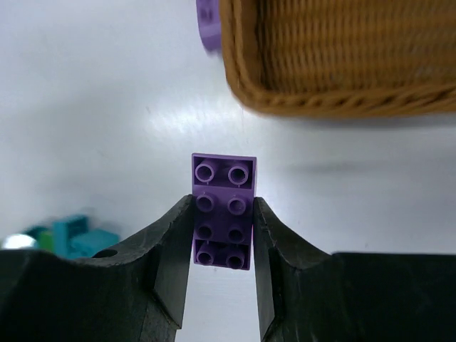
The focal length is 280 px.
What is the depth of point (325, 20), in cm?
22.5
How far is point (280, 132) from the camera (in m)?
0.25
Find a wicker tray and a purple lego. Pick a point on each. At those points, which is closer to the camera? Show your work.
Wicker tray: pixel (317, 58), depth ≈ 22.9 cm
Purple lego: pixel (224, 178), depth ≈ 14.0 cm
Compare the depths: 14.0 < 22.9
Closer: purple lego
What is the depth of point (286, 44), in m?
0.23
